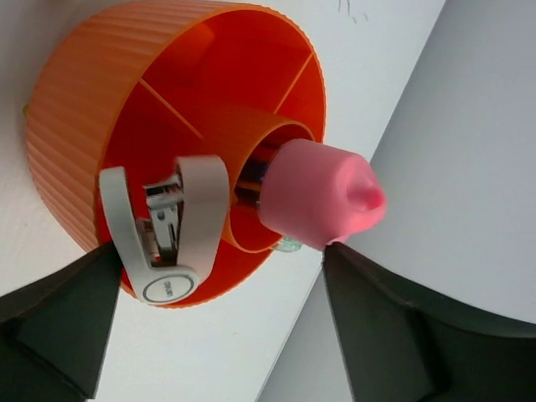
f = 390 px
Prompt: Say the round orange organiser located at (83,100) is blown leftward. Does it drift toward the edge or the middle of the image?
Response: The edge.

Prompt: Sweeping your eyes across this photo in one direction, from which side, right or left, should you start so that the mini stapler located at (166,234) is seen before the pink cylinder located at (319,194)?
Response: Left.

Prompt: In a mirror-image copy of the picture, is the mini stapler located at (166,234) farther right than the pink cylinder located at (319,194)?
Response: Yes.

